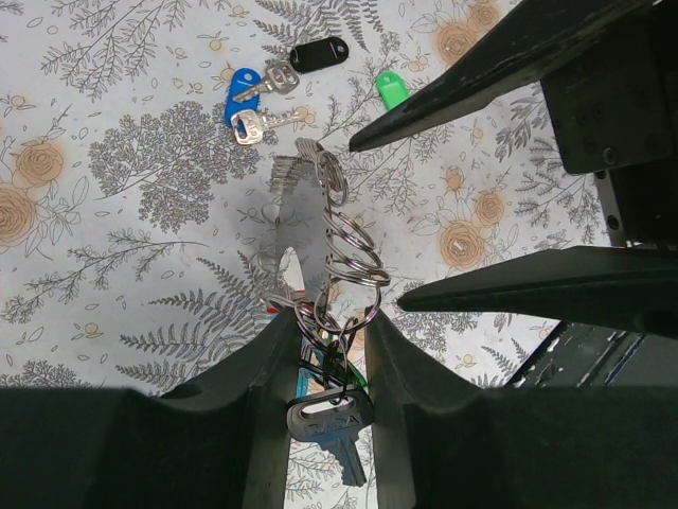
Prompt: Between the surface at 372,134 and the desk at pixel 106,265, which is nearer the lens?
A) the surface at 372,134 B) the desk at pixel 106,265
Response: A) the surface at 372,134

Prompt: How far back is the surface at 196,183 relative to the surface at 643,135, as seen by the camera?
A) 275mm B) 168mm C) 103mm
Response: B) 168mm

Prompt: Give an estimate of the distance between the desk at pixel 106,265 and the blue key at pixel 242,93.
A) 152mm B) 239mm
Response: A) 152mm

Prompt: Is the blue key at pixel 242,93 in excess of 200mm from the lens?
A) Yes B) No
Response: A) Yes

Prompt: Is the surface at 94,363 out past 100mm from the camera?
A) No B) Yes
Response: B) Yes

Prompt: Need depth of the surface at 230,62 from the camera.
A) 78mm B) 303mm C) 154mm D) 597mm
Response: B) 303mm

